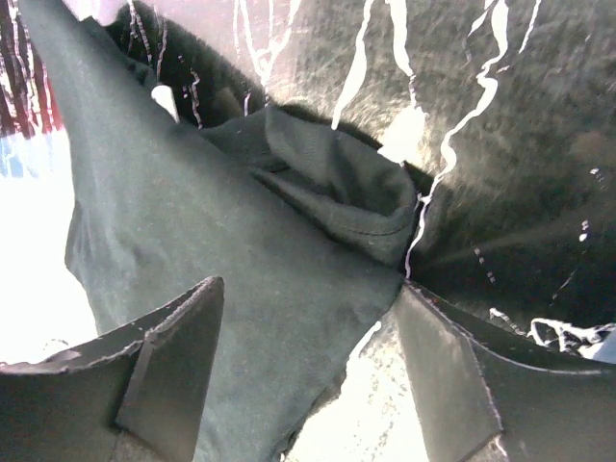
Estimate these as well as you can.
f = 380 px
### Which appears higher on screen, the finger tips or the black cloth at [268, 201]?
The black cloth at [268, 201]

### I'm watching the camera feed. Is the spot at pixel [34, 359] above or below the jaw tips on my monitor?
Below

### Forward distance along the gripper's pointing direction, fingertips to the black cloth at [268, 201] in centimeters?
2.6 cm

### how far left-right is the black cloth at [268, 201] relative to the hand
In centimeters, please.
Left 1.6 cm

